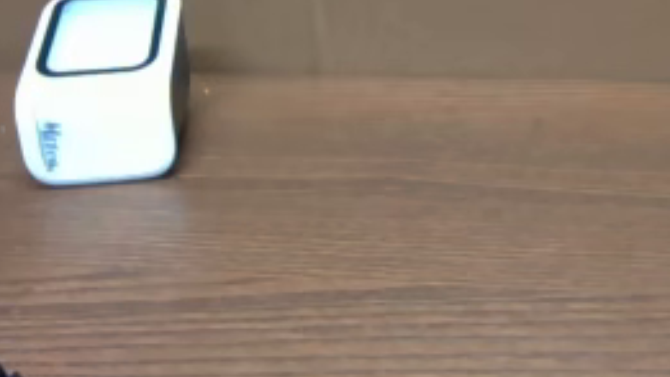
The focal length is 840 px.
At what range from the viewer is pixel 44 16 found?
560mm

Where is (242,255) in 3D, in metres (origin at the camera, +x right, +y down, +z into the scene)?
(-0.046, 0.034, 0.454)

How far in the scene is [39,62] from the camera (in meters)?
0.529

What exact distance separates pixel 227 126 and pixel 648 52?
309mm

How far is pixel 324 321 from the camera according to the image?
399 mm

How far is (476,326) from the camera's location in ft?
1.261

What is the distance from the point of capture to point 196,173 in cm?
53.3

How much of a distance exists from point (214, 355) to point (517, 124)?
26.6cm

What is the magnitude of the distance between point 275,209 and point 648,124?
9.93 inches

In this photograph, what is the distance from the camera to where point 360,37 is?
0.637 metres

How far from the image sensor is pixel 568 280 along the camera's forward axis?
1.324 feet

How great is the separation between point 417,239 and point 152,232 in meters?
0.146

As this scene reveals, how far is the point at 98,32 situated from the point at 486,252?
0.940 ft

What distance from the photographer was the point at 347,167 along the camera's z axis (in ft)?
1.711

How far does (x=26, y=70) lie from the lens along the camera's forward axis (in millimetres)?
527

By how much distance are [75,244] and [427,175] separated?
0.654 ft

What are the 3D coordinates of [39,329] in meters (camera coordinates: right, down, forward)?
(-0.134, 0.064, 0.418)

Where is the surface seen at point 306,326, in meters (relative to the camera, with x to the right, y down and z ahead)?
(-0.011, 0.063, 0.399)
